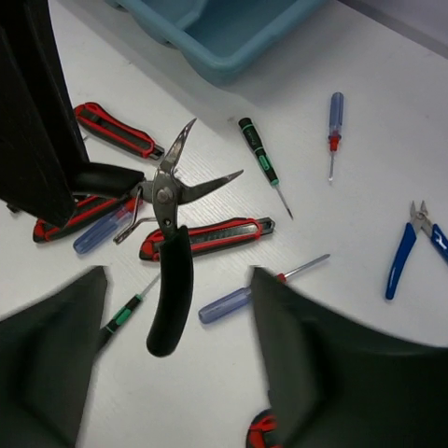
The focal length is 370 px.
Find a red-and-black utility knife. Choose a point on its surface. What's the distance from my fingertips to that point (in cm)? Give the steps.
Where the fingertips would meet: pixel (177, 274), depth: about 14.9 cm
Red-and-black utility knife: pixel (93, 119), depth: about 50.6 cm
Ahead = object depth - fingertip depth = 50.6 - 14.9 = 35.7 cm
Right of the fingertips: about -11.5 cm
Down from the fingertips: about -16.3 cm
Straight-line distance = sqrt(ahead^2 + right^2 + down^2) = sqrt(35.7^2 + (-11.5)^2 + (-16.3)^2) = 40.9 cm
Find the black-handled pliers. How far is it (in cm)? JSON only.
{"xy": [164, 191], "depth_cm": 13.7}
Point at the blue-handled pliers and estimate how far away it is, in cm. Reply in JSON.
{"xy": [419, 218], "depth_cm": 40.7}
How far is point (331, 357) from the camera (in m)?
0.063
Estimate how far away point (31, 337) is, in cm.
7.7
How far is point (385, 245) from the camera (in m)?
0.405
